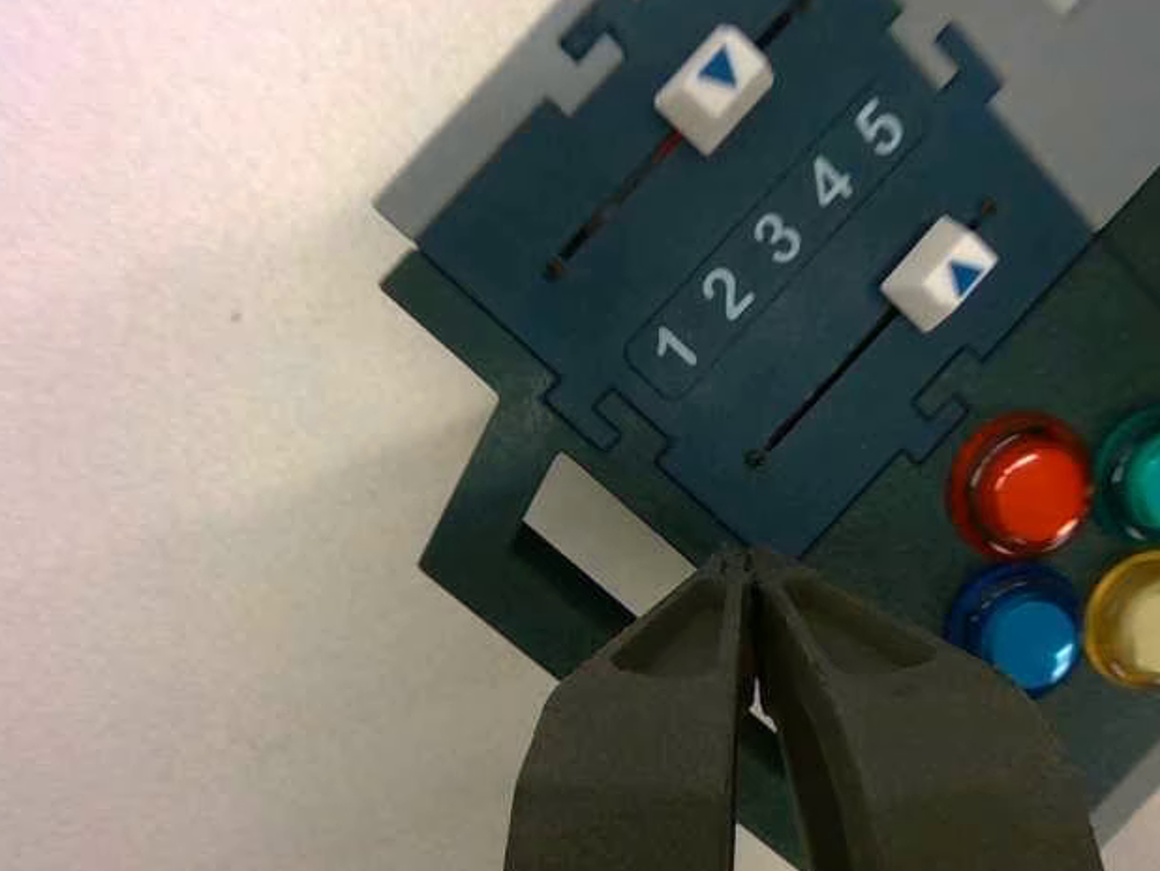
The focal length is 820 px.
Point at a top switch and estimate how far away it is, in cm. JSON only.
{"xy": [721, 81], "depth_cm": 14.3}
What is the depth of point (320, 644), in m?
0.165
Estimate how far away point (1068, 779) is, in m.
0.071
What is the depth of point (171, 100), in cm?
14.7
